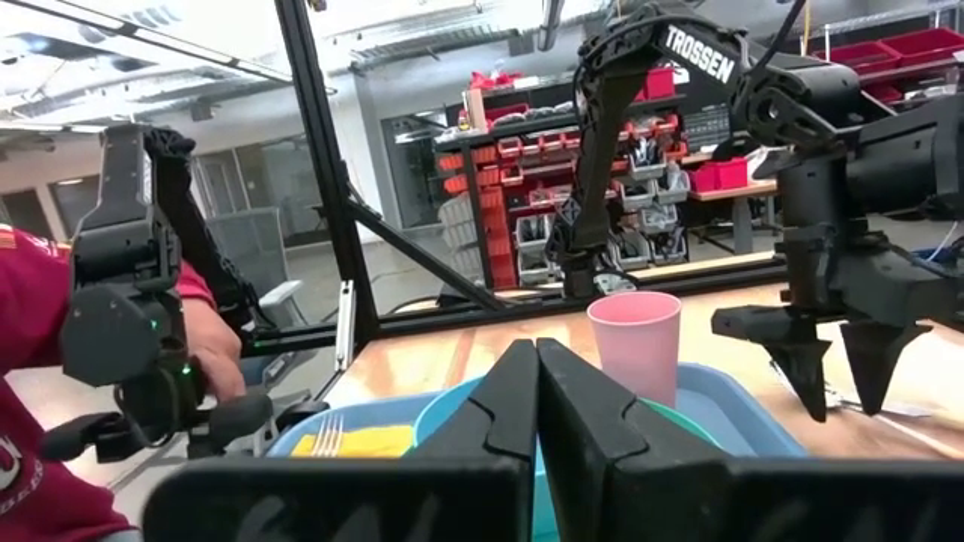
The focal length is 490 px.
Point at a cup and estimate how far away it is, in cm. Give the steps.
Position in the image: (630, 348)
Edges: (596, 345), (679, 350)
Size in pixels = √((679 − 596)² + (350 − 345)²) = 83 px
True size ≈ 6.9 cm
Depth = focal length × true size / size in pixels = 490 × 6.9 / 83 = 40.7 cm
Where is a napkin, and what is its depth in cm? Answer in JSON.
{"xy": [377, 441], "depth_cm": 48.1}
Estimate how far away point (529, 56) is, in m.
4.89
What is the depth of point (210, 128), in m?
4.67
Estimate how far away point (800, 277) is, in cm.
37.7
